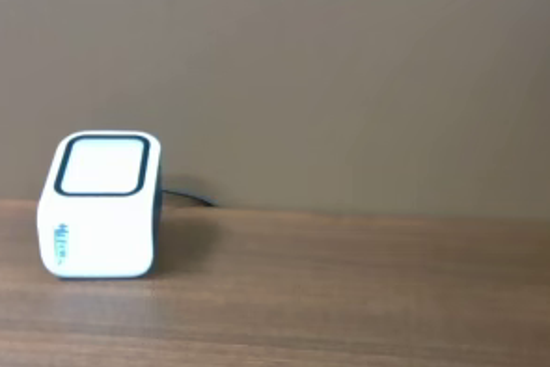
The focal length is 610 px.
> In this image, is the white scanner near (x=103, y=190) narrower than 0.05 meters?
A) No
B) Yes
A) No
